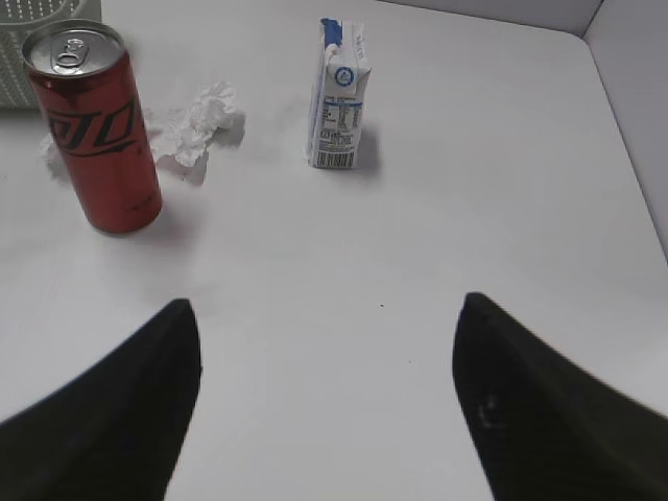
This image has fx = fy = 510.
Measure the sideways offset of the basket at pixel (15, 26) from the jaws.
8.6 inches left
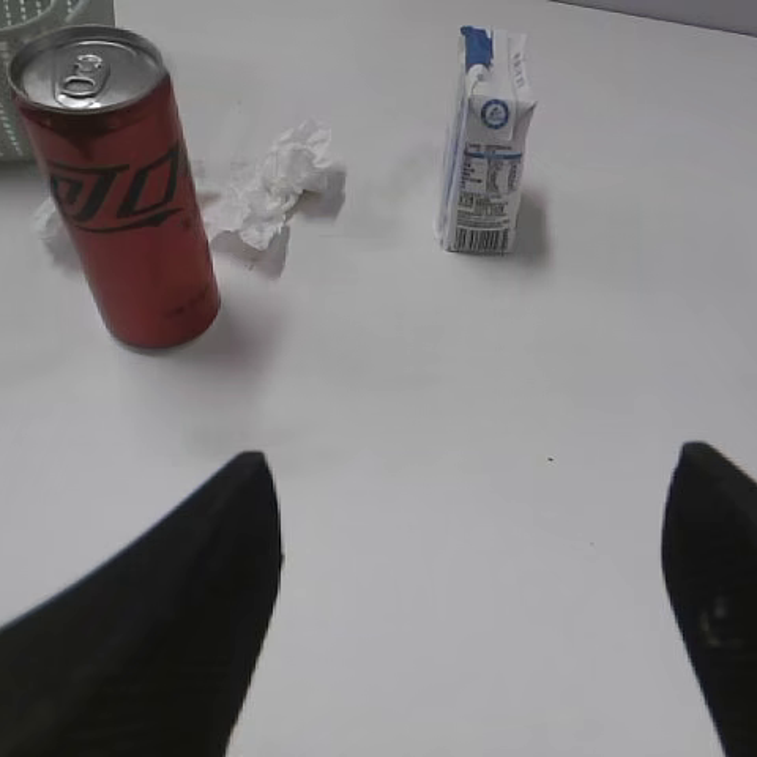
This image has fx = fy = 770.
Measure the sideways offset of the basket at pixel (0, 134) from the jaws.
9.6 inches left
